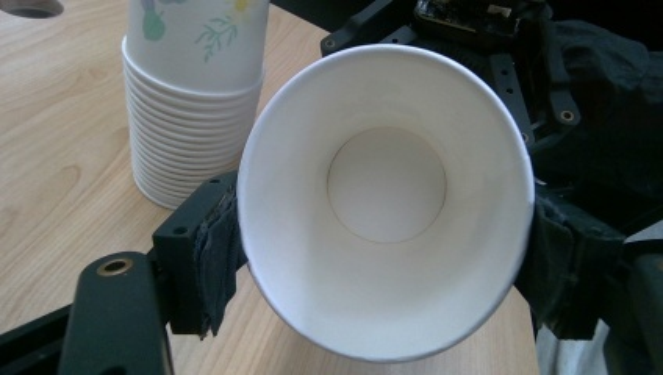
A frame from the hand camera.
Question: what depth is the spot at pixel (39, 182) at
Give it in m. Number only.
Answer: 0.208

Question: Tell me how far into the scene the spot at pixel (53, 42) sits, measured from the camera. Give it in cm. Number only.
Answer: 29.0

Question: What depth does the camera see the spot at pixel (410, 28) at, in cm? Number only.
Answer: 16.9

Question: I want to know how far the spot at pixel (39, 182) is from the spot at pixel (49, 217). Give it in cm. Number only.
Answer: 2.9

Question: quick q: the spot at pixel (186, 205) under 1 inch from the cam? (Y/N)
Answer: N

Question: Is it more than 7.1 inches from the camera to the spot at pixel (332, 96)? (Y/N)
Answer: N

